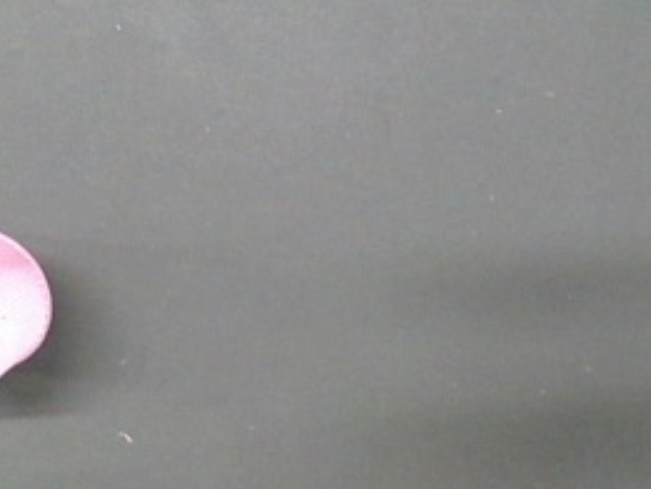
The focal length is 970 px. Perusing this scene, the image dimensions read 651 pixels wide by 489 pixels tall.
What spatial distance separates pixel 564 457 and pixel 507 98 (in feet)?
0.67

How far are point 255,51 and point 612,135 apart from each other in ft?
0.62

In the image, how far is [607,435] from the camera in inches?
21.02

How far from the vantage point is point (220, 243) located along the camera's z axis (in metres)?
0.53

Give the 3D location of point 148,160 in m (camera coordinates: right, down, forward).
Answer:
(-0.093, -0.043, 0.528)

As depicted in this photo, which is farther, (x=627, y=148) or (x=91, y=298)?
(x=91, y=298)

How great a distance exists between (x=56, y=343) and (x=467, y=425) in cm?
23.6

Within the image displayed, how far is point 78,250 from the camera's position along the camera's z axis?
0.54 metres

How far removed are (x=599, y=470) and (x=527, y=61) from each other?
0.763 feet

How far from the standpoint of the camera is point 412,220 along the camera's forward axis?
0.52 m

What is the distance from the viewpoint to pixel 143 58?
0.52m

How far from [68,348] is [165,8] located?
0.19m

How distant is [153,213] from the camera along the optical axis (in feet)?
1.75

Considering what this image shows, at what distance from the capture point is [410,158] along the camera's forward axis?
0.52m

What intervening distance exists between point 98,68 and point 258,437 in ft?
0.71

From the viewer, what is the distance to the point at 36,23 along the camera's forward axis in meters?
0.52

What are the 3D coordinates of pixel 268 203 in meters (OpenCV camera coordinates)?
(-0.030, -0.021, 0.527)

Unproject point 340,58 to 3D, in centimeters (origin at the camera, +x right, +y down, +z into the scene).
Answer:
(0.9, -9.4, 51.1)

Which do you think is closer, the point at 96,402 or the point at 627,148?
the point at 627,148

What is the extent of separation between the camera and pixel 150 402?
0.55 metres
